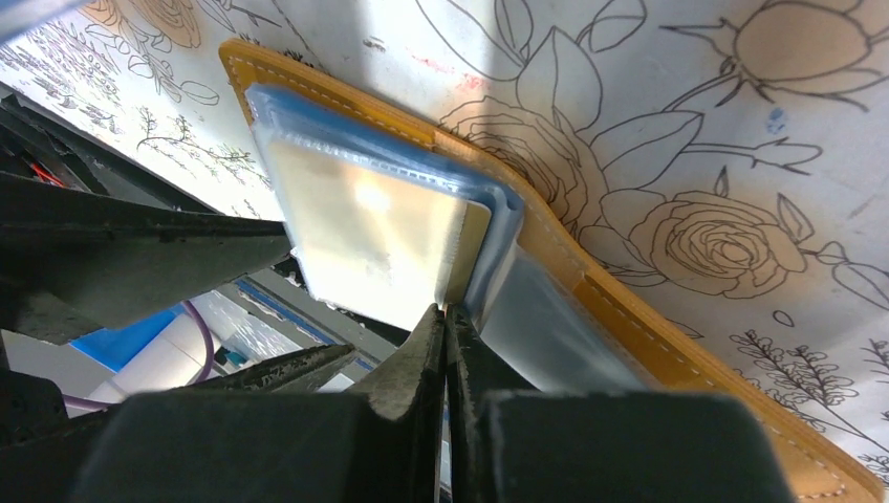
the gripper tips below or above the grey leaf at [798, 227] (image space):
below
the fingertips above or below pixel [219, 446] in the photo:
above
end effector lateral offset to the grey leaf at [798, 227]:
right: 5.6 centimetres
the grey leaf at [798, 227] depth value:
7.1 centimetres
